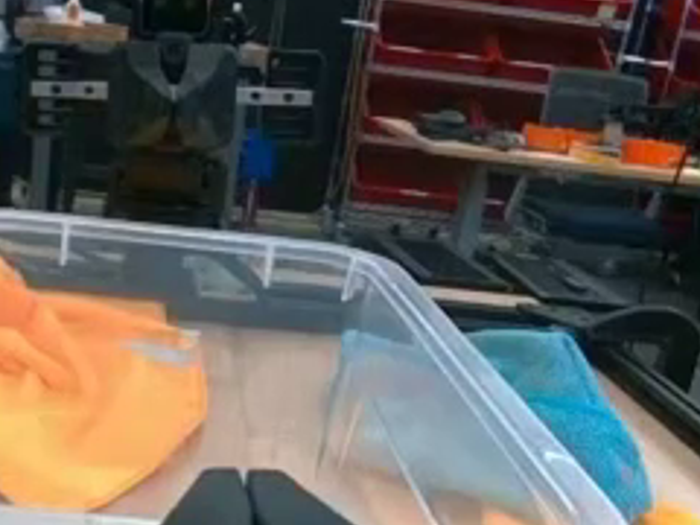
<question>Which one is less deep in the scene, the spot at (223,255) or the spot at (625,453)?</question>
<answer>spot at (223,255)</answer>
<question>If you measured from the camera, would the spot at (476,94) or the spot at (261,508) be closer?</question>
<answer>spot at (261,508)</answer>
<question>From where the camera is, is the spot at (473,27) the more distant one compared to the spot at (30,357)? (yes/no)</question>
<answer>yes</answer>
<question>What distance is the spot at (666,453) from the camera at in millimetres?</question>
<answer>658</answer>
